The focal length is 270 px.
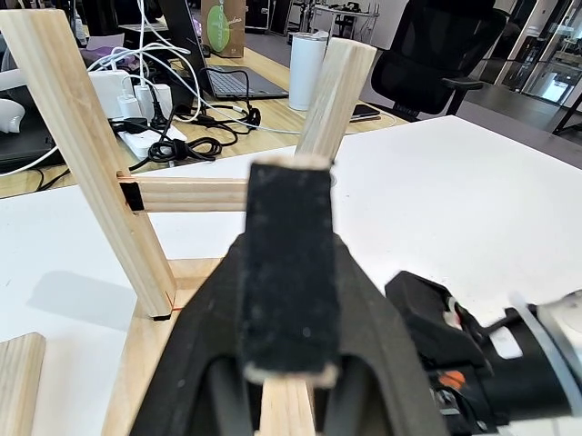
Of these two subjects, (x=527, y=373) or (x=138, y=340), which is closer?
(x=527, y=373)

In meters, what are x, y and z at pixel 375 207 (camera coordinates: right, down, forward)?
(0.140, -0.028, 0.447)

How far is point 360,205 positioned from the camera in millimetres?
444

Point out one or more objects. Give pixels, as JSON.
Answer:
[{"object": "narrow wooden bar", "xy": [288, 163]}]

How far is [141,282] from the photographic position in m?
0.19

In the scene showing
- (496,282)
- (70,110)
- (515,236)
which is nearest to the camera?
(70,110)

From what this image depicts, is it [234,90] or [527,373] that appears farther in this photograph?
[234,90]

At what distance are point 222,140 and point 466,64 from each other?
140.3cm

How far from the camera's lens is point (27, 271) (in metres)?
0.28

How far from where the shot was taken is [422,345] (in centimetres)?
16.1

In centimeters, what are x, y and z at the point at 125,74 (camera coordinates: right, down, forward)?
(-28.6, -26.4, 48.7)

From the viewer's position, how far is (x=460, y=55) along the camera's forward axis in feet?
4.48

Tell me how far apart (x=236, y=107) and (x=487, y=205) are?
0.60 meters

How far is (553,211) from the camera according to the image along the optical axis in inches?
19.55

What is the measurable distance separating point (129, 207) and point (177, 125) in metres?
0.50

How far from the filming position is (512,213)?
0.48m

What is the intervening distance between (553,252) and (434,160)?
283 mm

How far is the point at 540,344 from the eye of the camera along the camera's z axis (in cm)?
14.2
